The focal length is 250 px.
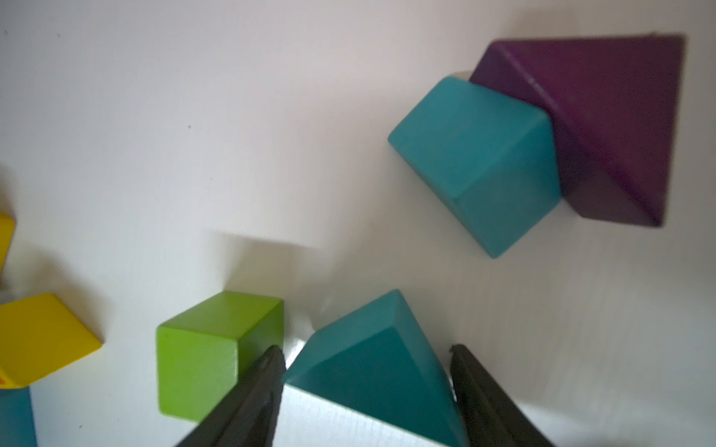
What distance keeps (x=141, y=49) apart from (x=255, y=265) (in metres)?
0.095

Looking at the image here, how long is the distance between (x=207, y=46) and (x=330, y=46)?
0.050 meters

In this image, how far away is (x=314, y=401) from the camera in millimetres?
107

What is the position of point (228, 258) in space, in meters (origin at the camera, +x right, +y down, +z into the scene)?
(-0.056, 0.015, 0.106)

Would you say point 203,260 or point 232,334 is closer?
point 232,334

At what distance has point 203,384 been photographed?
0.265 ft

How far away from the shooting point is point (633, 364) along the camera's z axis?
8.9 cm

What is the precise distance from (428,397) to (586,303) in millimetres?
67

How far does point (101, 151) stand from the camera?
10.8 cm

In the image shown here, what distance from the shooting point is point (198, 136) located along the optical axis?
0.335 ft

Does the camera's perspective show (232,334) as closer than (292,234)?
Yes

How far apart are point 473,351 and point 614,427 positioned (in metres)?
0.055

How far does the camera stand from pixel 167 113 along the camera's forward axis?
0.103m

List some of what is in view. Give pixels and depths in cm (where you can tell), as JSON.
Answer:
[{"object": "teal block", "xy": [476, 162]}, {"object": "green cube", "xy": [216, 348], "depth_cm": 7.9}, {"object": "teal wedge", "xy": [372, 371]}, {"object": "purple wedge", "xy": [604, 116], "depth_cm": 5.8}]

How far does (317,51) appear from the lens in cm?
9.4

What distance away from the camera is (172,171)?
4.12 inches

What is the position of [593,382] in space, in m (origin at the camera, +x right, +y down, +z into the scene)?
(0.084, 0.056, 0.092)

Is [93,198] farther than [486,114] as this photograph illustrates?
Yes
